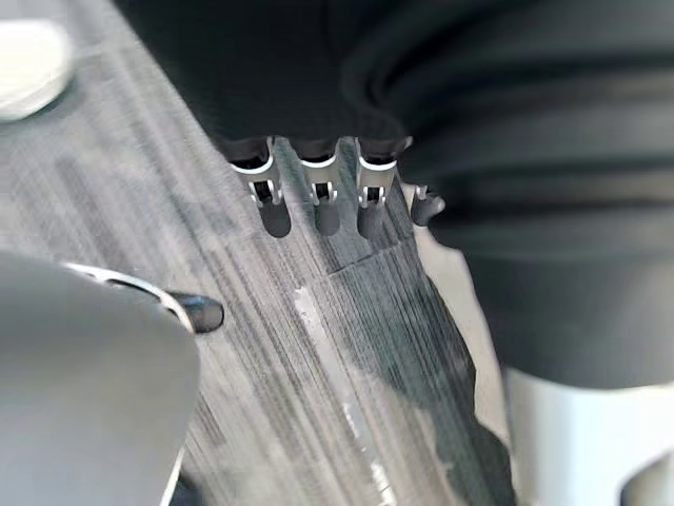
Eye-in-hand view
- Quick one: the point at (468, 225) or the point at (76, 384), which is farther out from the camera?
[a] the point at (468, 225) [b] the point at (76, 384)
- b
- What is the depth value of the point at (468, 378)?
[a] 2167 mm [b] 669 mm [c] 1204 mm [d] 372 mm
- b
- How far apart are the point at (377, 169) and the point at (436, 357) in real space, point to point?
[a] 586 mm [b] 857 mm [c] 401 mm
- a
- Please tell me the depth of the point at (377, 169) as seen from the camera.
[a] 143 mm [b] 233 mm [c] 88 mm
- a
